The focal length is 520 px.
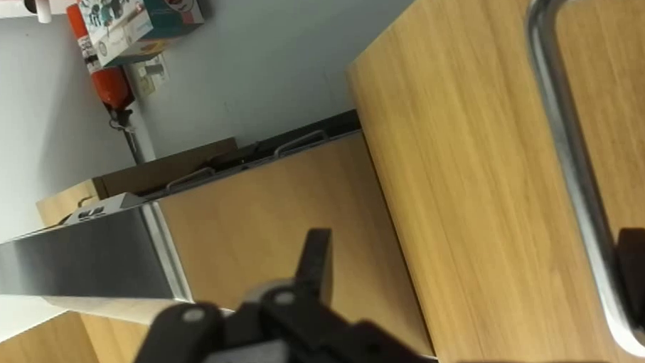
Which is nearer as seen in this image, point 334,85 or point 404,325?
point 404,325

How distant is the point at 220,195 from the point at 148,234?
2.43 inches

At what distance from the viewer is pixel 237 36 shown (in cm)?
121.8

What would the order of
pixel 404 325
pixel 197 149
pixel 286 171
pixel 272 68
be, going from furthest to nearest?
pixel 197 149 > pixel 272 68 > pixel 404 325 > pixel 286 171

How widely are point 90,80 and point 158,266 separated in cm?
143.4

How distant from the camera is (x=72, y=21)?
5.075ft

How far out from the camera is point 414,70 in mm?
434

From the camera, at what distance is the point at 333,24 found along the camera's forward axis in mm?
1016

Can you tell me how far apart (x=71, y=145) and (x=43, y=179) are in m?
0.124

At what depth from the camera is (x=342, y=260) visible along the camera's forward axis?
50.8 cm

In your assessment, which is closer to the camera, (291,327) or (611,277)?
(291,327)

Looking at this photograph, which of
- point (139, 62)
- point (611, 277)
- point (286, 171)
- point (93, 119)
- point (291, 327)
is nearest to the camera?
point (291, 327)

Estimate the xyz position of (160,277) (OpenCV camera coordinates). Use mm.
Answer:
(-124, 74, 413)

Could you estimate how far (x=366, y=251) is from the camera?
53.2 cm

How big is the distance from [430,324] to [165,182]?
77.7 cm

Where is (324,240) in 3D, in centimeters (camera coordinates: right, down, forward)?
(0.1, 1.6, 14.3)

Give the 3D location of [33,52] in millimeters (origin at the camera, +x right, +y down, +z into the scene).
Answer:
(-830, -374, 1588)

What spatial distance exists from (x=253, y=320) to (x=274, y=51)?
1084 mm

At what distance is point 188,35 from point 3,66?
0.589 m

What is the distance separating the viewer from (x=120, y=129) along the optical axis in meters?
1.662

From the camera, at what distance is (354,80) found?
1.744ft

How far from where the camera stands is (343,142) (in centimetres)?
53.6

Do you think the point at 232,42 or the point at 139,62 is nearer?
the point at 232,42
